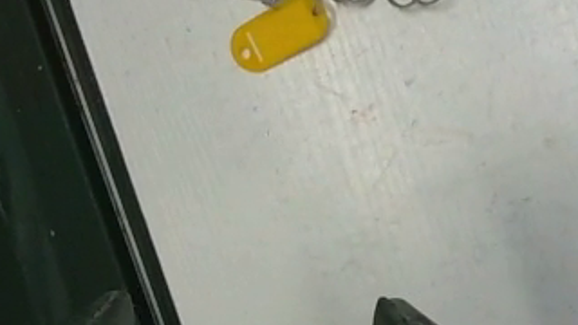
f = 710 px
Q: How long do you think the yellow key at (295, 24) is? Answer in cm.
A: ~4.7 centimetres.
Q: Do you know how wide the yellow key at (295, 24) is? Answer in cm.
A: ~2.3 centimetres.
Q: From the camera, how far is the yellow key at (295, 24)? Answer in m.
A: ~0.307 metres.
